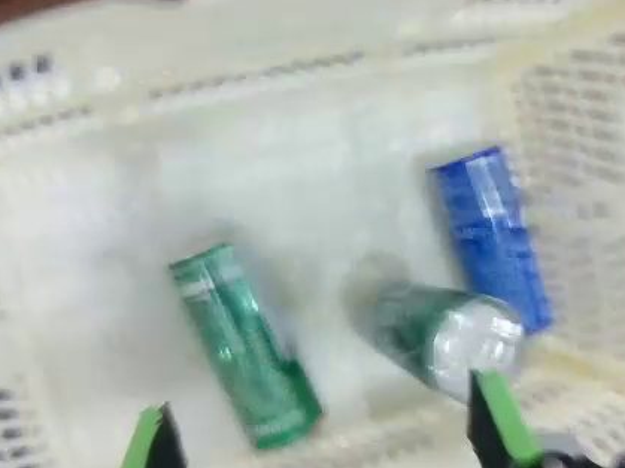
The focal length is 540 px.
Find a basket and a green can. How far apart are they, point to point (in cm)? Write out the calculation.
Basket: pixel (8, 176), depth ≈ 30.6 cm
Green can: pixel (243, 346), depth ≈ 30.9 cm
Offset in the image plane ≈ 18.3 cm
Depth offset = 30.9 - 30.6 = 0.3 cm
Straight-line distance = √(offset in the image plane² + depth offset²) = √(18.3² + 0.3²) = 18.3 cm
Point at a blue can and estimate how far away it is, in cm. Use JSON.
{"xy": [494, 233], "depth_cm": 32.5}
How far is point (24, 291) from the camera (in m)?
0.311
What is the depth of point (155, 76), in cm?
25.0
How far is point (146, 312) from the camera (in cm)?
33.1
